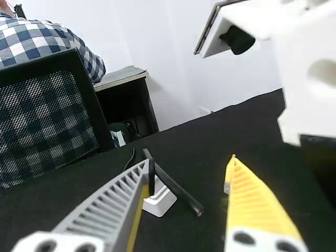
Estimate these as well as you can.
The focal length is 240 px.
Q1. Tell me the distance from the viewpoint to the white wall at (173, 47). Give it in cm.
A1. 155.7 centimeters.

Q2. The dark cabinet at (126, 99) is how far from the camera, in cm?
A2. 152.8 centimeters.

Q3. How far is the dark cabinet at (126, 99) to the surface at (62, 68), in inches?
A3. 40.9 inches.

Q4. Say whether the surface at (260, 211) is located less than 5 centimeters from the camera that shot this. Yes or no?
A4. No.

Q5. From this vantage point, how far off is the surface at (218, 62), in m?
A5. 1.248 meters.

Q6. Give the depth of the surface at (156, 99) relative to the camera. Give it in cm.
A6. 170.0 centimeters.

